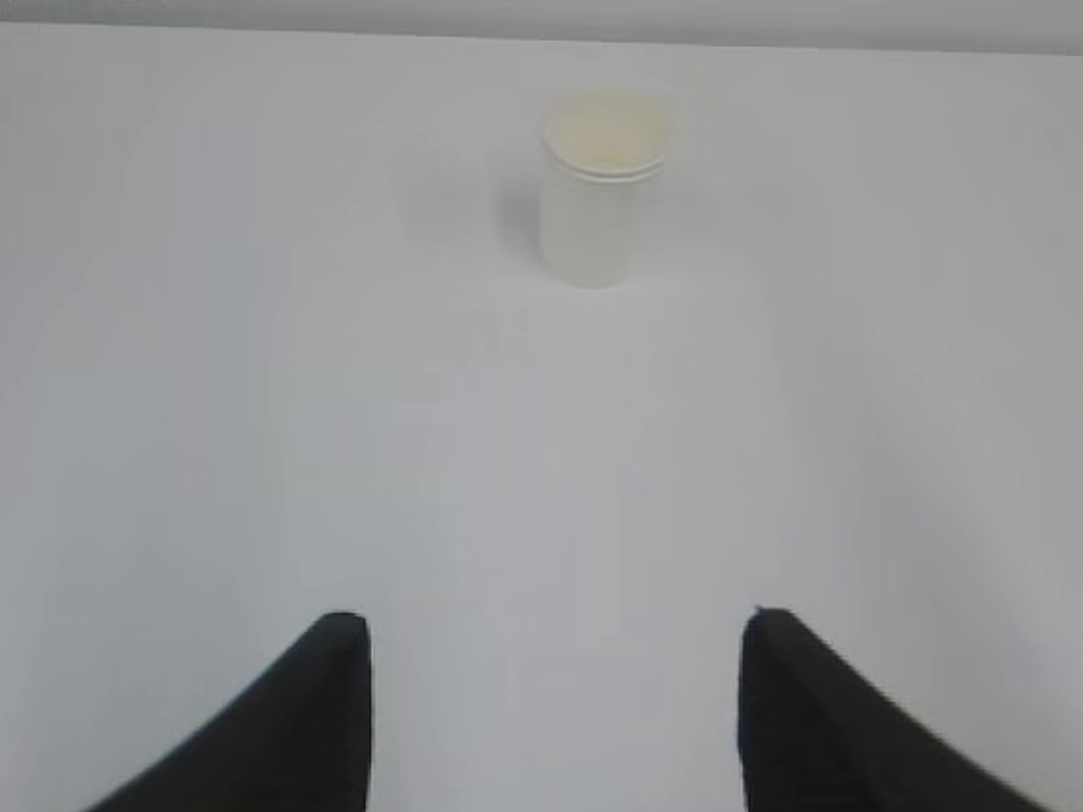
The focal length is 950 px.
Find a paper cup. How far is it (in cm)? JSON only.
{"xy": [606, 140], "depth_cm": 48.8}
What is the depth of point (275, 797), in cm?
8.5
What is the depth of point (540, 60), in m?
0.650
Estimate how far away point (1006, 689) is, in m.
0.402
